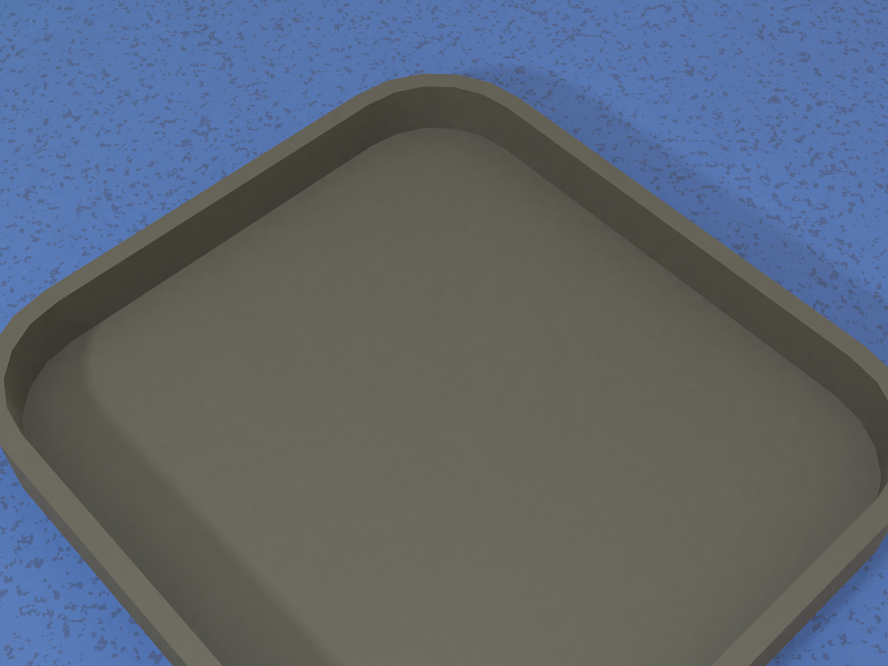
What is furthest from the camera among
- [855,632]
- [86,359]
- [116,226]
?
[116,226]

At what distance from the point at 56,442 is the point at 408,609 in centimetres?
9.4

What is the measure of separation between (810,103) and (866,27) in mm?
40

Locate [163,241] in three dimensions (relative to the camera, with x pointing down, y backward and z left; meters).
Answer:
(-0.023, -0.327, 0.071)

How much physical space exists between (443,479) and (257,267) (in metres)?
0.080

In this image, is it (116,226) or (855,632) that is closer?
(855,632)

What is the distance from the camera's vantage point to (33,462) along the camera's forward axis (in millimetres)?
286

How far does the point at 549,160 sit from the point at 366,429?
0.308ft

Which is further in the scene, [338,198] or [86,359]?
[338,198]

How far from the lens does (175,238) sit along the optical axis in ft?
1.081

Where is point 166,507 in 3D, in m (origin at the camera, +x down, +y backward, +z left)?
(0.040, -0.297, 0.064)

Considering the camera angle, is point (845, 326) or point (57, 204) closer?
point (845, 326)

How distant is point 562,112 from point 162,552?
0.173 meters

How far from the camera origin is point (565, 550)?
290mm

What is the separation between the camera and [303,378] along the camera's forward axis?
31.8 centimetres

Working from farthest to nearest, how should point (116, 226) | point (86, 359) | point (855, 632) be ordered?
point (116, 226)
point (86, 359)
point (855, 632)

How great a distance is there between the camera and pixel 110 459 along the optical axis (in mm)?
305

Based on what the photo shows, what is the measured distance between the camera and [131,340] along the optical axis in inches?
12.81

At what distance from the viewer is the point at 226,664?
27.5 cm

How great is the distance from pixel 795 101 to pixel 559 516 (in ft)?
0.520

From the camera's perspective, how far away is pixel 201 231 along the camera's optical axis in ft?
1.100

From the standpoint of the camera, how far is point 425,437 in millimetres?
308

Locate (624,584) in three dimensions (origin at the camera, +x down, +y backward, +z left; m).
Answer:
(0.055, -0.285, -0.040)
